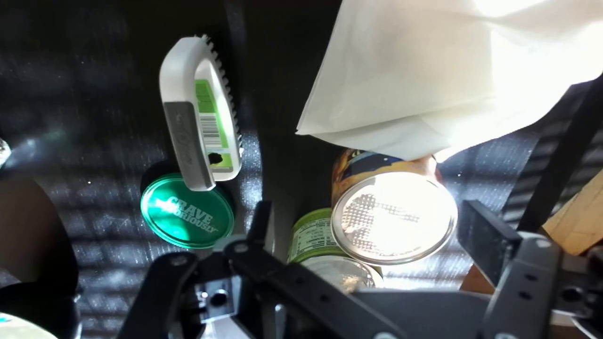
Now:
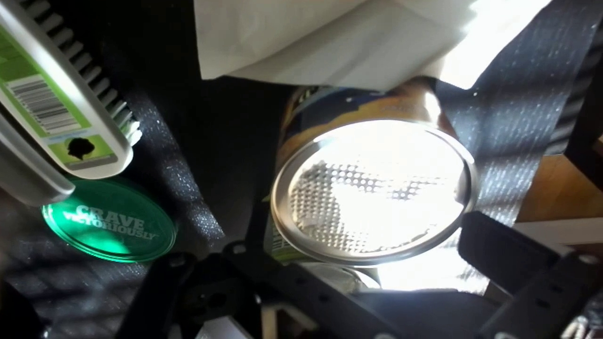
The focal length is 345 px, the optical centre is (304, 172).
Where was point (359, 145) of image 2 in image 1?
[395, 191]
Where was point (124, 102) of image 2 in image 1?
[240, 135]
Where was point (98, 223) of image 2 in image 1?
[177, 212]
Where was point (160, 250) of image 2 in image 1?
[214, 242]
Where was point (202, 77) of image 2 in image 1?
[296, 132]
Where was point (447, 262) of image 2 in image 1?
hidden
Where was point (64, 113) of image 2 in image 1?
[216, 137]
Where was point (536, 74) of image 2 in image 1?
[496, 171]
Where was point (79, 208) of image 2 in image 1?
[170, 198]
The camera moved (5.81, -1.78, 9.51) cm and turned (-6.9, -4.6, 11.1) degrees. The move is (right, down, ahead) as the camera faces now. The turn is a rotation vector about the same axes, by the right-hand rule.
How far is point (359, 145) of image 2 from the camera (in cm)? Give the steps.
Same point in image 1: (395, 191)
Lens distortion: small
With the camera's turn undone = (395, 191) rotated by (6.9, 4.6, -11.1) degrees = (424, 128)
Disparity in x = 424 - 359 = 65 px
Pixels from centre = 424 - 304 = 120 px
Depth = (focal length * move right - pixels from centre * move ahead) / disparity = (345 * 5.81 - 120 * 9.51) / 65 = (2004.45 - 1141.2) / 65 = 863.25 / 65 = 13.3 cm
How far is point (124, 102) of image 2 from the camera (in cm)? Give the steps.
Same point in image 1: (240, 135)
Lens distortion: small
With the camera's turn undone = (240, 135) rotated by (6.9, 4.6, -11.1) degrees = (257, 104)
Disparity in x = 257 - 124 = 133 px
Pixels from centre = 257 - 304 = -47 px
Depth = (focal length * move right - pixels from centre * move ahead) / disparity = (345 * 5.81 - (-47) * 9.51) / 133 = (2004.45 - (-446.97)) / 133 = 2451.42 / 133 = 18.4 cm
